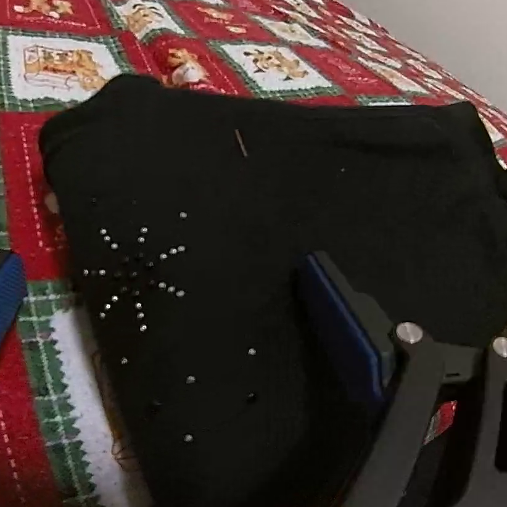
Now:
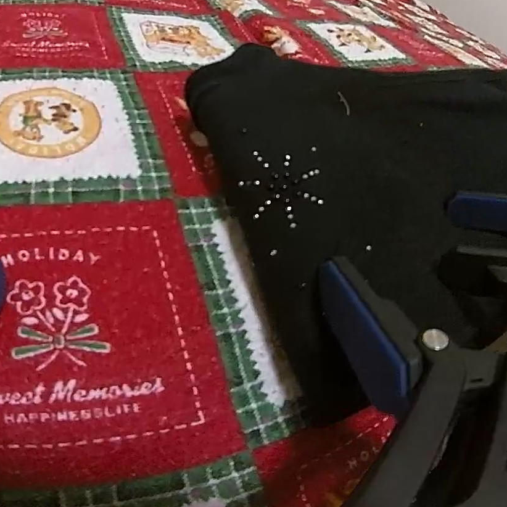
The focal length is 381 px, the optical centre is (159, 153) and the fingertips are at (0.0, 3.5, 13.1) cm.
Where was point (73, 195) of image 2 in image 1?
out of view
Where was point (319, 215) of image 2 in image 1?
[177, 313]
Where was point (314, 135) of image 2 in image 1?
[187, 196]
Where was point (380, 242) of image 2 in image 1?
[260, 344]
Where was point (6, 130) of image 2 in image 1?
out of view
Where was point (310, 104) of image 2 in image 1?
[187, 155]
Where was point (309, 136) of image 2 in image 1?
[180, 197]
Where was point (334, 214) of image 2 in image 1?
[200, 310]
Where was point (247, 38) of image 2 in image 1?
[146, 64]
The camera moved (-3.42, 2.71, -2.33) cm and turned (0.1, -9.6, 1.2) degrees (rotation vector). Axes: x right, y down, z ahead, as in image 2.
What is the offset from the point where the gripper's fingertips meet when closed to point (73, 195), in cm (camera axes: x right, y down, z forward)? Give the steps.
In image 1: out of view, so can't triangulate
Depth by eye ≈ 13.8 cm
Right of the camera = (x - centre x) * depth / focal length = (73 - 159) * 13.8 / 381 = -3.1 cm
Down from the camera = (y - centre y) * depth / focal length = (195 - 153) * 13.8 / 381 = 1.5 cm
From the fingertips = (right, down, depth) - fingertips = (-3.1, 1.5, 13.8) - (0.0, 3.5, 13.1) = (-3.1, -2.0, 0.7) cm
If I closed now, would that point be between the fingertips? maybe
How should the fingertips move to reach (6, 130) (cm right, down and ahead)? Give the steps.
In image 1: out of view, so can't triangulate
Depth by eye ≈ 15.6 cm
Right of the camera ≈ -6.6 cm
Down from the camera ≈ -1.0 cm
From the fingertips = (right, down, depth) - fingertips = (-6.6, -1.0, 15.6) - (0.0, 3.5, 13.1) = (-6.6, -4.5, 2.5) cm
If I closed now, would that point be between the fingertips? no
